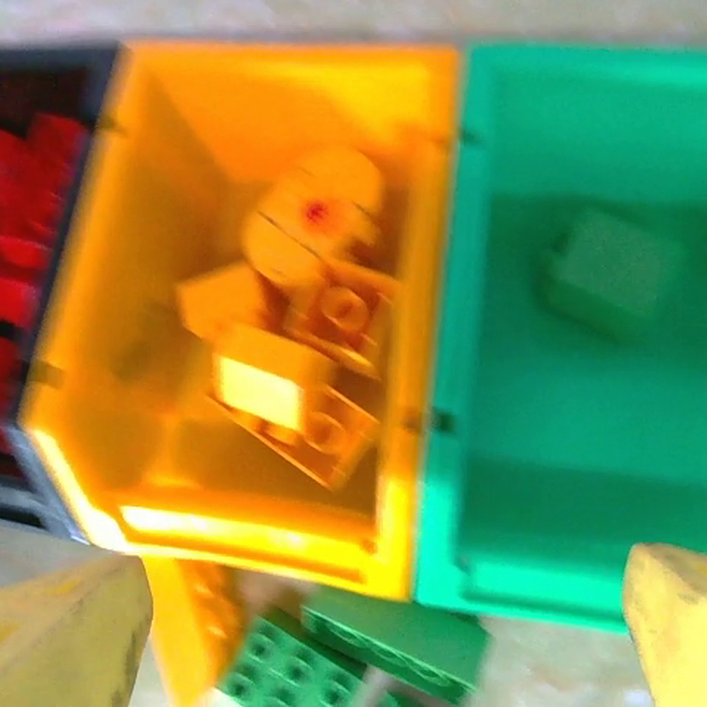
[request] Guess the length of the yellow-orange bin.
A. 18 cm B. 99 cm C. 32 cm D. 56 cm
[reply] A.
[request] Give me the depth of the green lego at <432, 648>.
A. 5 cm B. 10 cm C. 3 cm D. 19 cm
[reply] D.
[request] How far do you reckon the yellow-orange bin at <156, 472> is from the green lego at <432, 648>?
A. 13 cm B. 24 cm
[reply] A.
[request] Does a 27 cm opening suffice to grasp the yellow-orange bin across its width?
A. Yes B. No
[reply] A.
